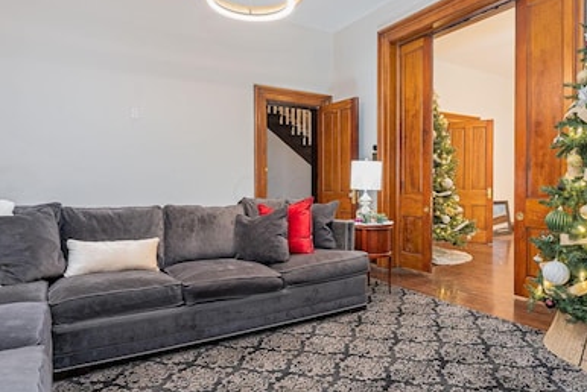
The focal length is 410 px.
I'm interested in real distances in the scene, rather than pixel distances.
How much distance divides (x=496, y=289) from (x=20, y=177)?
15.8 ft

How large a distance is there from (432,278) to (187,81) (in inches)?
144

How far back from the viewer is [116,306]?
247 centimetres

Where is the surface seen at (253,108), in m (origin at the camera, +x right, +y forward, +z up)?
(-0.50, 5.39, 1.15)

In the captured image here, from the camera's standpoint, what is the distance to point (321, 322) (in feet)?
10.1

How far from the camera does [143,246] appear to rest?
301 cm

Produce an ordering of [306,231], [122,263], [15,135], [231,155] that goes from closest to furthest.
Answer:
1. [122,263]
2. [306,231]
3. [15,135]
4. [231,155]

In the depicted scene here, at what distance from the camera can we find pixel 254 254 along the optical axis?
3238 mm

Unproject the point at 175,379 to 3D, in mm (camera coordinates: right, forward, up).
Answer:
(-622, 2292, -988)

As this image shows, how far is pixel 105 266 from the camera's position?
2857mm

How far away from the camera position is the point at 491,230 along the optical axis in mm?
7065

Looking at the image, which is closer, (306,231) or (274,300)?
(274,300)

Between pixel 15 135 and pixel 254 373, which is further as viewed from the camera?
pixel 15 135

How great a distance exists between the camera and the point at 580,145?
236 cm

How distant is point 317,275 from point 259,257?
0.48m

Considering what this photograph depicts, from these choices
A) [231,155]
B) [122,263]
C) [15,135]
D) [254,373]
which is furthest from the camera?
[231,155]

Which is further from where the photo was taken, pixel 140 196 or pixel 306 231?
pixel 140 196

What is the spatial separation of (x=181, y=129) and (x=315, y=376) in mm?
3543

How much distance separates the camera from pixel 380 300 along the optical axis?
11.9ft

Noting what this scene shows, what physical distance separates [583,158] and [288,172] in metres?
5.55

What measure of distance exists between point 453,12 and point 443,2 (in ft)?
0.60

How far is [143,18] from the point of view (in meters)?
4.75

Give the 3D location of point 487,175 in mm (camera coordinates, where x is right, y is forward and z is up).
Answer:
(3490, 7017, 367)
